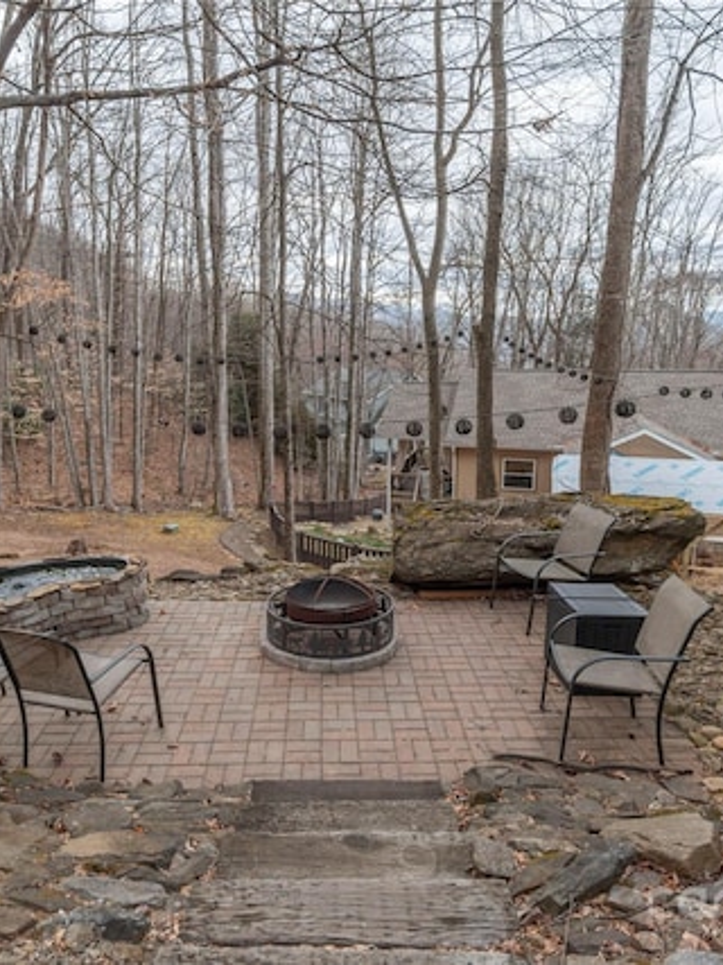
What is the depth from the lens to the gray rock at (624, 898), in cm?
205.3
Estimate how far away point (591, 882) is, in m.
2.15
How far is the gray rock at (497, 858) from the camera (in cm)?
241.6
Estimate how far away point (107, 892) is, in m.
2.16
